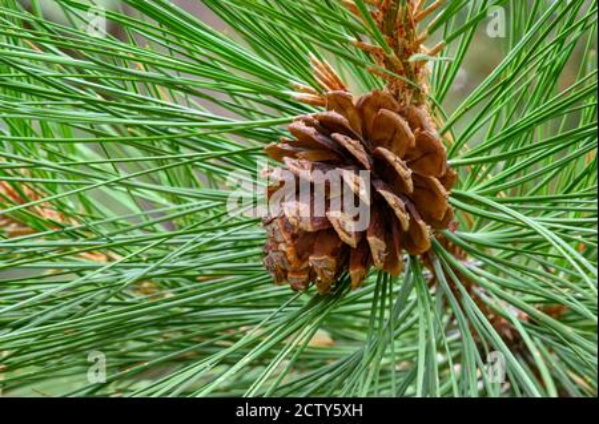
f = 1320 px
[request] Tell me if the brown pine cone at (386, 200) would slide into a 10 centimetres opening without touching the sides.
[reply] yep
